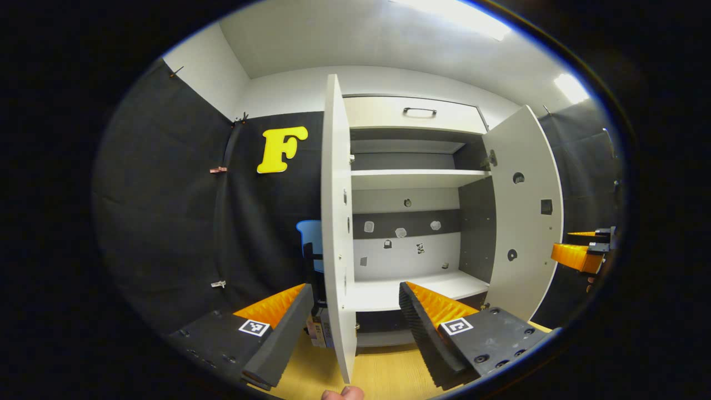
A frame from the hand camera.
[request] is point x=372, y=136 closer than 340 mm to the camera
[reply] Nope.
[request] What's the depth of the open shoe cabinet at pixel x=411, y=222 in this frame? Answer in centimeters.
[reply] Roughly 75.3 cm.
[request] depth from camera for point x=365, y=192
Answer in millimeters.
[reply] 775 mm.
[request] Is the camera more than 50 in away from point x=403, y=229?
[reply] Nope.
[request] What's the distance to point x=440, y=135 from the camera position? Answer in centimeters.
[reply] I'd say 54.0 cm.
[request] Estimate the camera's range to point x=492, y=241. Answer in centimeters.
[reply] Depth: 46.6 cm.
